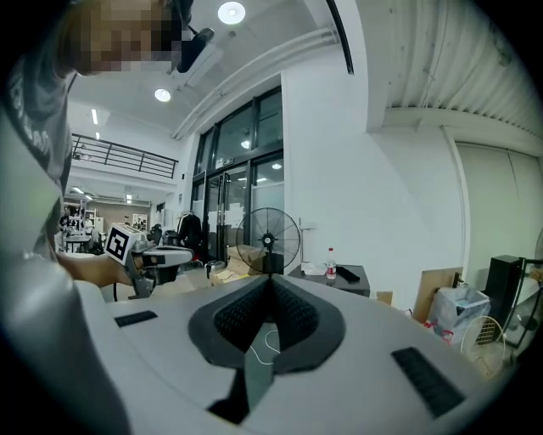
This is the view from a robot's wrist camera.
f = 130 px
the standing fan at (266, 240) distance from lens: 1522 mm
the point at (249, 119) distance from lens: 2791 mm
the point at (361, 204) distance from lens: 1242 mm
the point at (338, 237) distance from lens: 1360 mm
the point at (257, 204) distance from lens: 2429 mm
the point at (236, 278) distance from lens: 1495 mm
